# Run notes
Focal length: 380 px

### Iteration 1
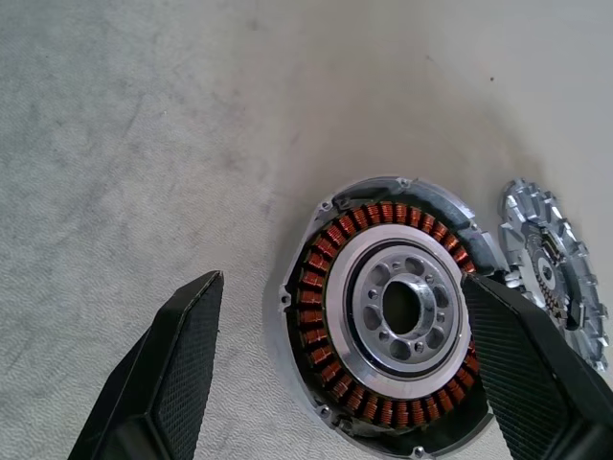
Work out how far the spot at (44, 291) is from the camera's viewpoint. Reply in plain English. Along the camera's viewing axis, the spot at (44, 291) is 11.2 cm out.
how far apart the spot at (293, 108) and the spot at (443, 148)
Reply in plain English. As the crow flies, the spot at (293, 108) to the spot at (443, 148) is 8.5 cm.
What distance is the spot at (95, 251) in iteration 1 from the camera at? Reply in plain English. From where the picture was taken, the spot at (95, 251) in iteration 1 is about 12.1 cm away.

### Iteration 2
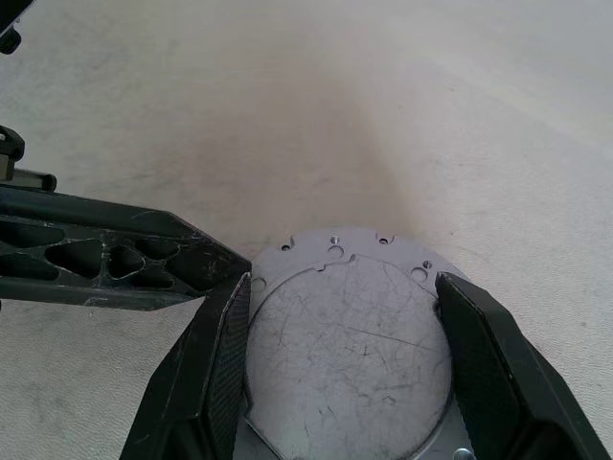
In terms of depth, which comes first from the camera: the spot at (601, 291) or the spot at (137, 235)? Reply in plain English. From the camera's viewpoint, the closer of the spot at (601, 291) and the spot at (137, 235) is the spot at (137, 235).
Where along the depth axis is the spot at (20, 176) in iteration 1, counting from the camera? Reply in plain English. The depth at the spot at (20, 176) in iteration 1 is 11.7 cm.

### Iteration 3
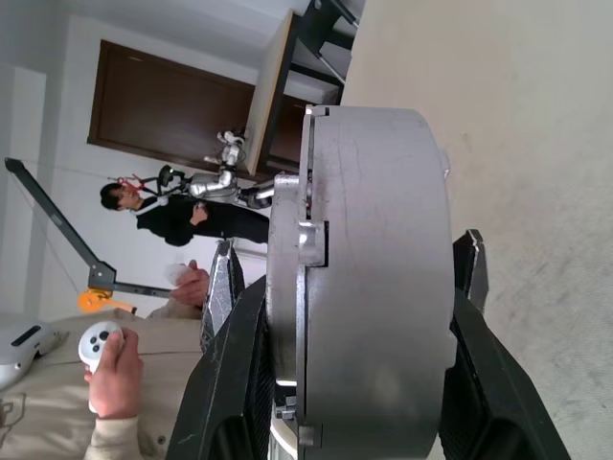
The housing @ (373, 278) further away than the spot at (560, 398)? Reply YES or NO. NO.
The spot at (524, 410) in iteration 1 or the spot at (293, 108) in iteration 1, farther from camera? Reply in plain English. In terms of distance to the camera, between the spot at (524, 410) in iteration 1 and the spot at (293, 108) in iteration 1 the larger belongs to the spot at (293, 108) in iteration 1.
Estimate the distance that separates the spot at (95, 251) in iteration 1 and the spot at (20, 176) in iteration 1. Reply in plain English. From the spot at (95, 251) in iteration 1 to the spot at (20, 176) in iteration 1 it is 3.2 cm.
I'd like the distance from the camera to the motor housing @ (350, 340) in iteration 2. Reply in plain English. From where the picture was taken, the motor housing @ (350, 340) in iteration 2 is about 9.1 cm away.
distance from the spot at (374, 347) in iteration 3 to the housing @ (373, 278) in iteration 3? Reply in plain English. The Euclidean distance from the spot at (374, 347) in iteration 3 to the housing @ (373, 278) in iteration 3 measures 1.2 cm.
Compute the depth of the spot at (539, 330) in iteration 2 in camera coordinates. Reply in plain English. From where the picture was taken, the spot at (539, 330) in iteration 2 is about 12.3 cm away.
